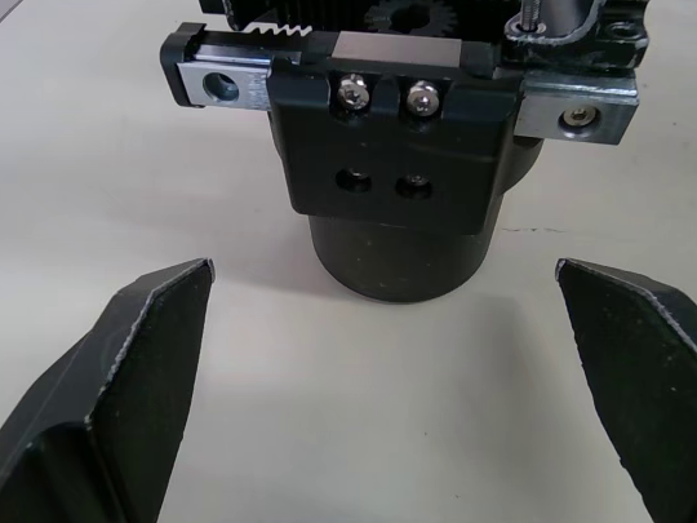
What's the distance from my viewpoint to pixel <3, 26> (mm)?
209 millimeters
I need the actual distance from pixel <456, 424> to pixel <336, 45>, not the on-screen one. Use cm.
7.2 centimeters
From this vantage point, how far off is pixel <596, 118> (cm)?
7.5 centimeters
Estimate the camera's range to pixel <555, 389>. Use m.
0.101 meters
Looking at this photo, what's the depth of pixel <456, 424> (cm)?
10.0 centimeters
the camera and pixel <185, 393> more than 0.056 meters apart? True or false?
True
